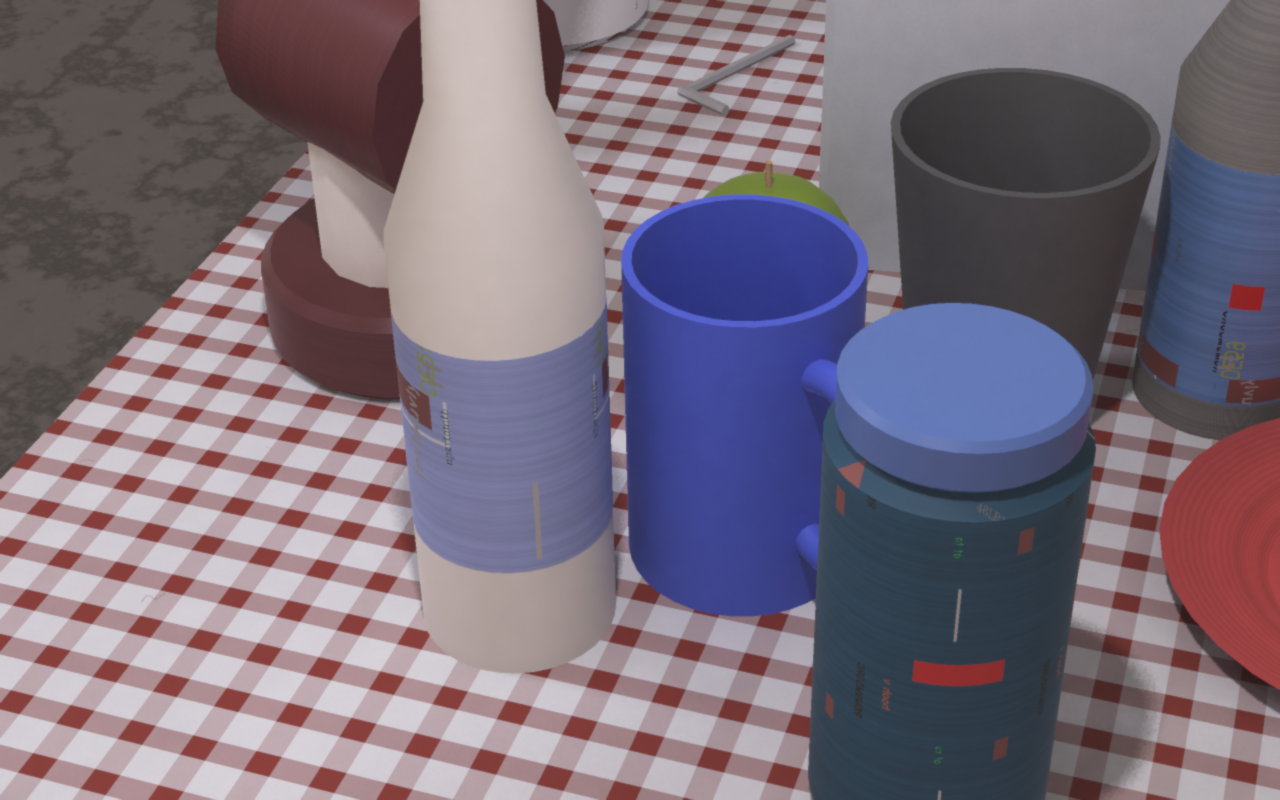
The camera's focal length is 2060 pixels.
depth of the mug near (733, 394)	23.1 inches
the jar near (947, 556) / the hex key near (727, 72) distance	18.7 inches
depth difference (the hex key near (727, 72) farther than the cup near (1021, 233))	11.5 inches
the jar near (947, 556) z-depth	19.0 inches
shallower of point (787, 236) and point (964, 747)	point (964, 747)
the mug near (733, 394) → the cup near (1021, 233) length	4.4 inches
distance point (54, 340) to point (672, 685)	75.0 inches
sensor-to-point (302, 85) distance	26.6 inches
